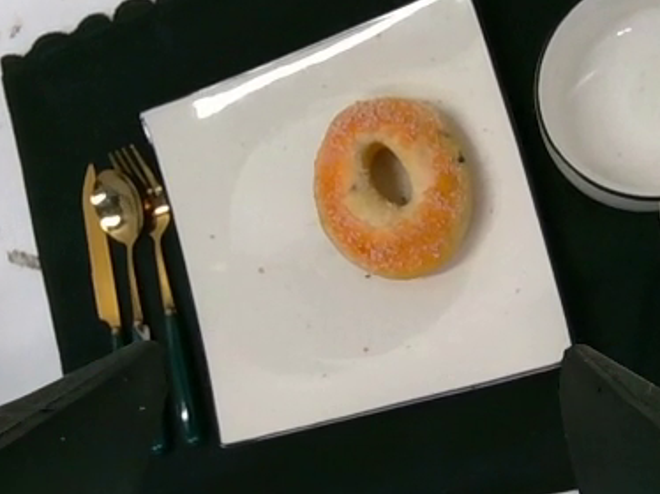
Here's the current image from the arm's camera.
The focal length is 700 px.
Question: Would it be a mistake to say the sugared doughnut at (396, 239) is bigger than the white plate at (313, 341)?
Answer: yes

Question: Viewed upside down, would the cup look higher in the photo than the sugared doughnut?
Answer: no

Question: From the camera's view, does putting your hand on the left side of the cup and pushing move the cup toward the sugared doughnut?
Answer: no

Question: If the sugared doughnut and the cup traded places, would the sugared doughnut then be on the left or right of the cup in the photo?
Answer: right

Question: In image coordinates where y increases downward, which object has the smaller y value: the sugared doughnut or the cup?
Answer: the cup

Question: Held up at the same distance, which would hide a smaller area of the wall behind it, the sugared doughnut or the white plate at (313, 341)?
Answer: the sugared doughnut

